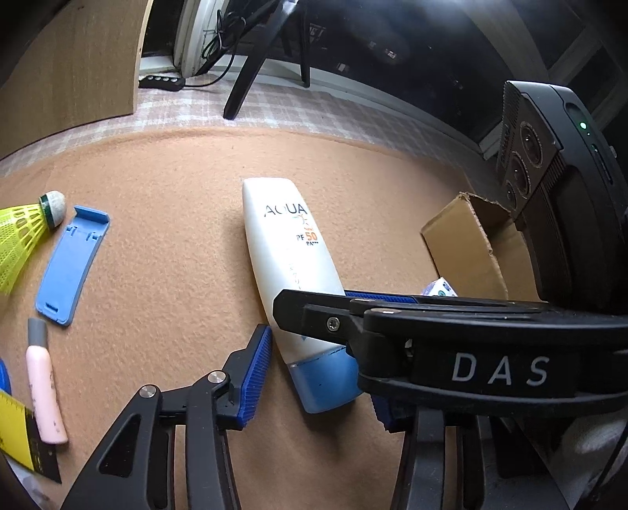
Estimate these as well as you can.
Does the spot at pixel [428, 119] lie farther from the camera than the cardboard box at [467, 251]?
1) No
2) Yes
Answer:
2
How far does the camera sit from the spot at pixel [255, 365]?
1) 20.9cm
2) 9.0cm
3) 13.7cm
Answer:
2
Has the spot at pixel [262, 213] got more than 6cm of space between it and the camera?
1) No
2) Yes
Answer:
2
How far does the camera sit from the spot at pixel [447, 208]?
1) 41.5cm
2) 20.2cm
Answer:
2
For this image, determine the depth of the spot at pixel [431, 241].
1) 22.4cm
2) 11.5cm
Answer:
1
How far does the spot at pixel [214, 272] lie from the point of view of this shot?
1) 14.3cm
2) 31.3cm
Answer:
1
